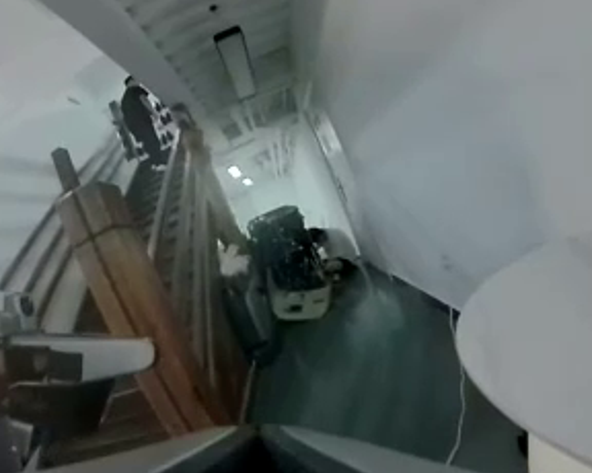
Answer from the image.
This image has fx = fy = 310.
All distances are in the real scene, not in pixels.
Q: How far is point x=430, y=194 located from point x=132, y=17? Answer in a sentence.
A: Point x=430, y=194 and point x=132, y=17 sit about 216.4 centimetres from each other.
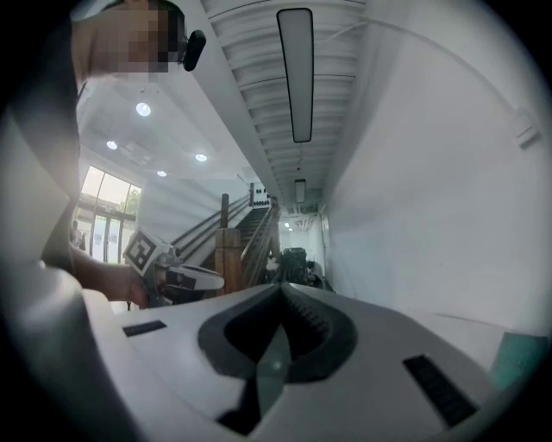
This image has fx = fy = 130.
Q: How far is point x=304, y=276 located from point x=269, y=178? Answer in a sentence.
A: Point x=304, y=276 and point x=269, y=178 sit about 261.9 centimetres from each other.
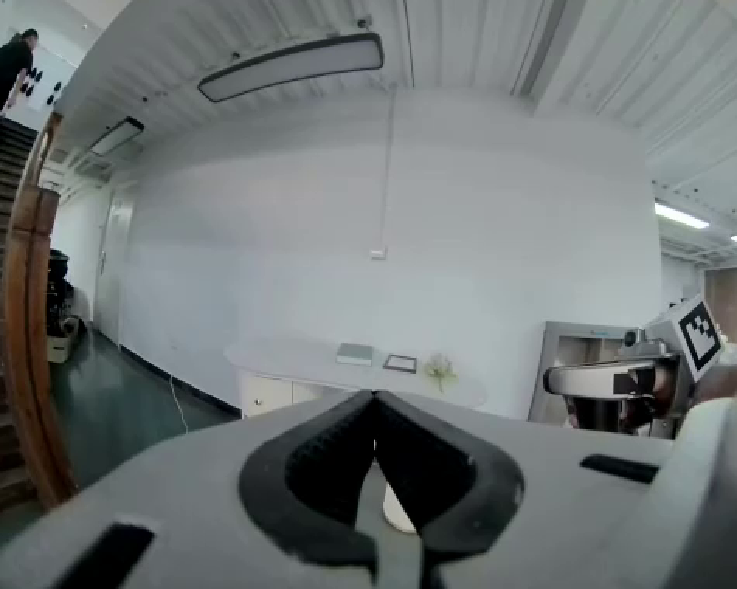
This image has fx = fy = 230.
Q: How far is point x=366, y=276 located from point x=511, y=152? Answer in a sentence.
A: Point x=366, y=276 and point x=511, y=152 sit about 122.6 centimetres from each other.
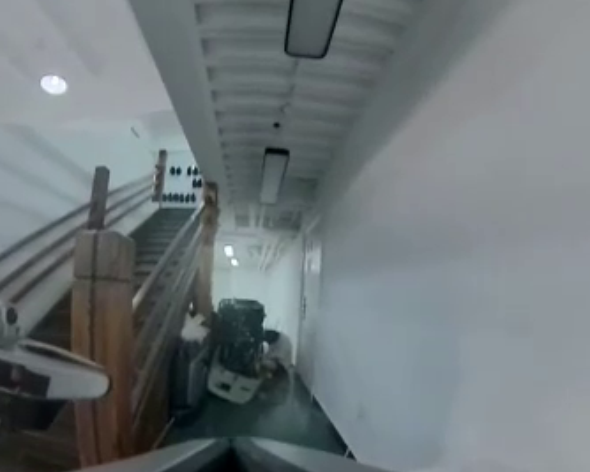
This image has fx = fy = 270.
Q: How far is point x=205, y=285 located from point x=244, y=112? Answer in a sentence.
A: Point x=205, y=285 and point x=244, y=112 sit about 172.8 centimetres from each other.
